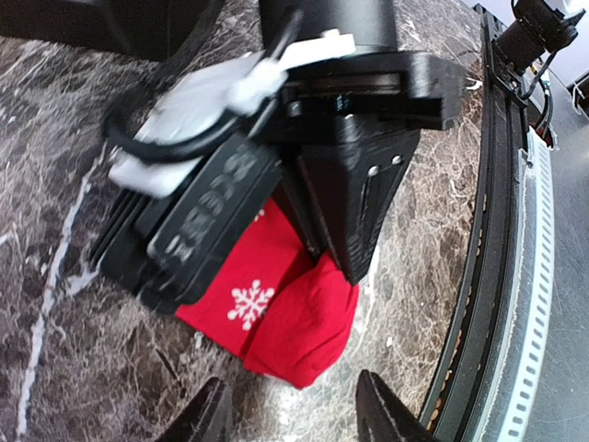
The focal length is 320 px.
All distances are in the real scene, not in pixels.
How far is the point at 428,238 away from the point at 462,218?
44 millimetres

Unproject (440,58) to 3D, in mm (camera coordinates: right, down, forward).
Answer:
(45, -48, 77)

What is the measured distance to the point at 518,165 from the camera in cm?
26.7

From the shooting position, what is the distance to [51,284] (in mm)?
126

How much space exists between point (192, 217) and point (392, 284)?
0.477 feet

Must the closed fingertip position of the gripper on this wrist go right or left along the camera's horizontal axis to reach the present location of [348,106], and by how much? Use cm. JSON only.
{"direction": "right", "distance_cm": 1.8}

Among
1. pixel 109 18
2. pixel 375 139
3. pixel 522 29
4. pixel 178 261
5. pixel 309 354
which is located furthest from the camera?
pixel 522 29

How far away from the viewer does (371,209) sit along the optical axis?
14.2 cm

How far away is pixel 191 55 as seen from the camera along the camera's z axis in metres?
0.20

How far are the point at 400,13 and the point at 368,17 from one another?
30.2 centimetres

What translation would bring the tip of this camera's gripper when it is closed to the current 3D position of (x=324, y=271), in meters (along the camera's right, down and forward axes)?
(0.015, -0.030, 0.052)

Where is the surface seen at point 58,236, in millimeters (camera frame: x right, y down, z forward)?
(-119, 7, 135)

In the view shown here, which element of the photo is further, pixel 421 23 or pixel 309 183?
pixel 421 23

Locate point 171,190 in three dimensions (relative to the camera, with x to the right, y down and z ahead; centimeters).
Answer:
(-2.4, -0.7, 6.2)

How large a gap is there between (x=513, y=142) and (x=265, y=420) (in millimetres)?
353

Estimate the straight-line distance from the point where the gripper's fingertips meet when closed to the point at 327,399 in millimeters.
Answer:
72

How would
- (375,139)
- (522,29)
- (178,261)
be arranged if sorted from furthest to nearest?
(522,29) > (375,139) > (178,261)

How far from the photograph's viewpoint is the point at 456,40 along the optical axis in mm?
326

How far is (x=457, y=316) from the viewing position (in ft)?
0.61

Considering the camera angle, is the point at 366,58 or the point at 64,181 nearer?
the point at 366,58

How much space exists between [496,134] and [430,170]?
0.444ft

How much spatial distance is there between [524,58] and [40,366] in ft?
1.90

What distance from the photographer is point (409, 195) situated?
20.6 cm

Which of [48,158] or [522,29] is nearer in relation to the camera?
[48,158]

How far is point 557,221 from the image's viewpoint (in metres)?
0.26

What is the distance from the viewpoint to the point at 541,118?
339mm

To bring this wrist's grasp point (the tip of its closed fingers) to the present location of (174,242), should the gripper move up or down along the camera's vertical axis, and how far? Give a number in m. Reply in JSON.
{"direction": "up", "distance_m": 0.048}
